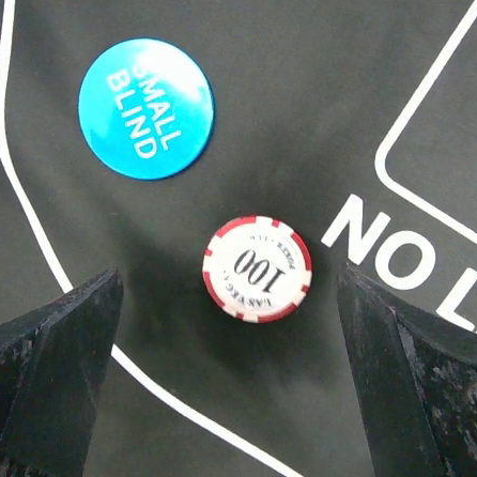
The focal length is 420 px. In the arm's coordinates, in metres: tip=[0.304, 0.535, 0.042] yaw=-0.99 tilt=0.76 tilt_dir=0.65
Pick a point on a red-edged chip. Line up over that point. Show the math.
Red-edged chip: pixel (256, 263)
Going straight down, the gripper lands at: (230, 273)
Gap right in the picture ≈ 0.009 m
Gap up in the picture ≈ 0.003 m
Picture right, in the arm's axes = (cos(yaw), sin(yaw)) = (cos(-0.99), sin(-0.99)) = (0.549, -0.836)
Picture up, in the arm's axes = (-sin(yaw), cos(yaw)) = (0.836, 0.549)
Move = gap right × picture right + gap up × picture up = 0.009 × (0.549, -0.836) + 0.003 × (0.836, 0.549) = (0.007, -0.006) m
New position = tip + move = (0.304, 0.535) + (0.007, -0.006) = (0.311, 0.529) m
Distance to move = √(0.007² + (-0.006)²) = 0.009 m
Already lined up (within 0.02 m)? 0.009 < 0.02, so yes
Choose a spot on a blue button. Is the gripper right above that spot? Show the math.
Blue button: pixel (147, 102)
Going straight down, the gripper lands at: (230, 273)
Gap right in the picture ≈ -0.030 m
Gap up in the picture ≈ 0.063 m
Picture right, in the arm's axes = (cos(yaw), sin(yaw)) = (cos(-0.99), sin(-0.99)) = (0.549, -0.836)
Picture up, in the arm's axes = (-sin(yaw), cos(yaw)) = (0.836, 0.549)
Move = gap right × picture right + gap up × picture up = -0.030 × (0.549, -0.836) + 0.063 × (0.836, 0.549) = (0.036, 0.060) m
New position = tip + move = (0.304, 0.535) + (0.036, 0.060) = (0.340, 0.595) m
Distance to move = √(0.036² + 0.060²) = 0.070 m
Lined up (within 0.02 m)? 0.070 ≥ 0.02, so no
